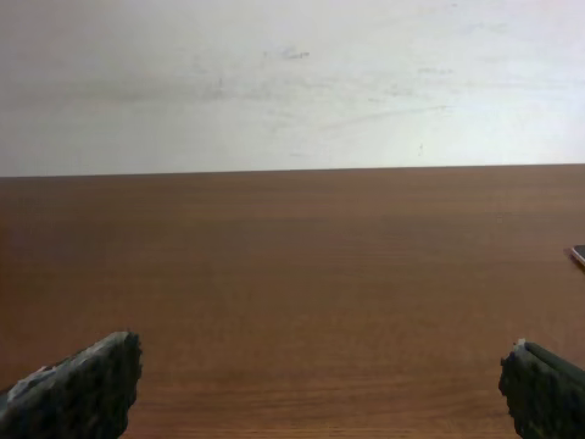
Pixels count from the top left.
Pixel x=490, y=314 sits 32.8 centimeters from the camera.
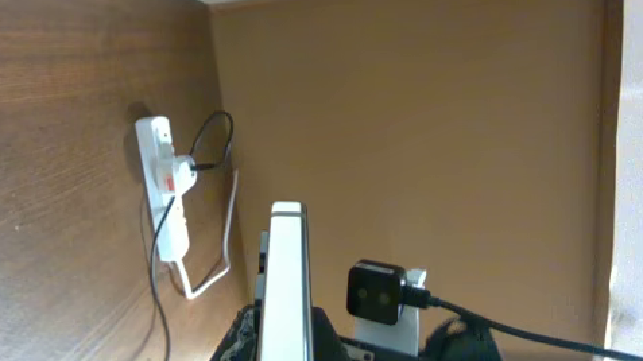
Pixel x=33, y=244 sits 37.1 centimeters from the camera.
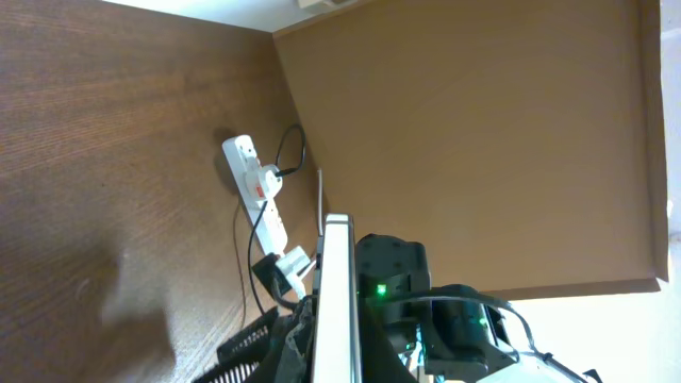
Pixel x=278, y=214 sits 61.3 centimeters from the camera.
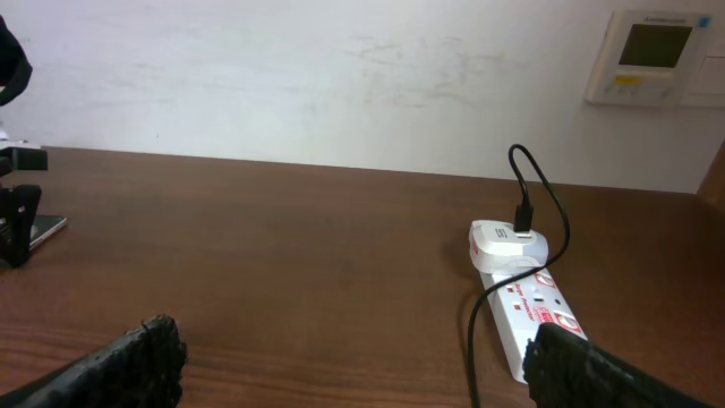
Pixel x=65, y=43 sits 56.0 centimeters from the camera.
